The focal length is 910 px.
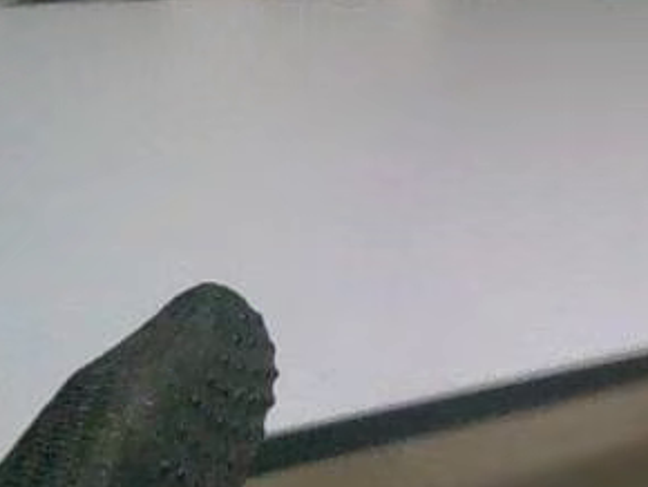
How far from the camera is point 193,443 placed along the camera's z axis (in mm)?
81

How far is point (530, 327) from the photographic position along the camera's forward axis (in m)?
0.344

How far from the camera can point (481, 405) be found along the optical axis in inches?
12.39

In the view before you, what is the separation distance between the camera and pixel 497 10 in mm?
848

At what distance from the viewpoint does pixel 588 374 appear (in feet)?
1.063

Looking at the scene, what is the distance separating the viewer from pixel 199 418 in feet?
0.278

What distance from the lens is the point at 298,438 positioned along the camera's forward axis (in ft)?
0.983

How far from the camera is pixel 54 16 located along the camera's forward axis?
0.893 m

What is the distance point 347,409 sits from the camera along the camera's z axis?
0.994 feet
